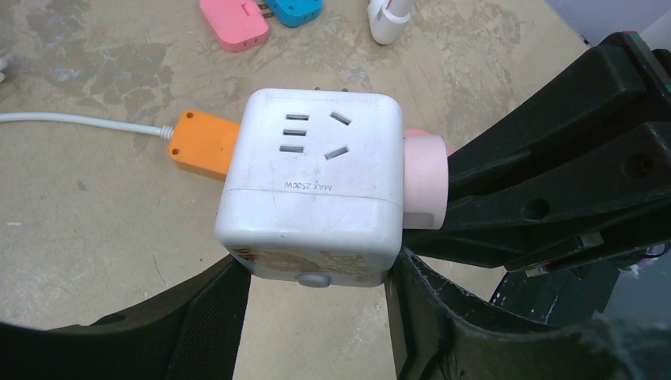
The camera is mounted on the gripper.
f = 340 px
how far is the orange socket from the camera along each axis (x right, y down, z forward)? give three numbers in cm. (-12.2, -4.1, 29.7)
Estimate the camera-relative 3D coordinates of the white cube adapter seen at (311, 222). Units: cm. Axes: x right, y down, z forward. (-0.8, 0.8, 9.6)
